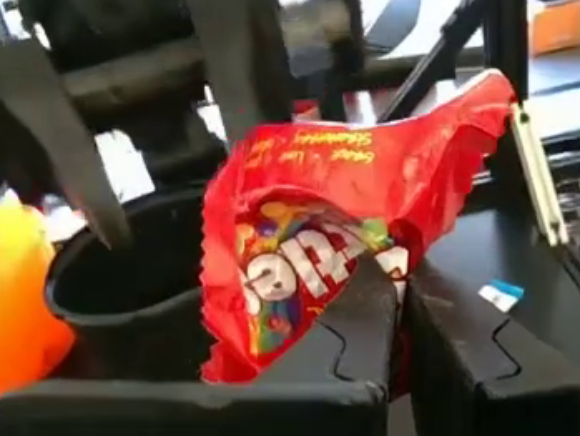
(1) How much further from the camera does the surface at (112, 320) appear to be than the surface at (100, 40)?
Solution: Taking the surface at (100, 40) as the reference, the surface at (112, 320) is farther away by 18.3cm.
(2) How much further from the camera does the surface at (142, 288) appear to be than the surface at (196, 433)?
Solution: Taking the surface at (196, 433) as the reference, the surface at (142, 288) is farther away by 48.8cm.
(3) How much further from the camera does the surface at (436, 15) appear to be than the surface at (268, 102)?
Solution: Taking the surface at (268, 102) as the reference, the surface at (436, 15) is farther away by 82.6cm.
(4) How far does the surface at (506, 228) lie from the point of view of this shot?
Solution: Measured from the camera, the surface at (506, 228) is 55.2cm away.
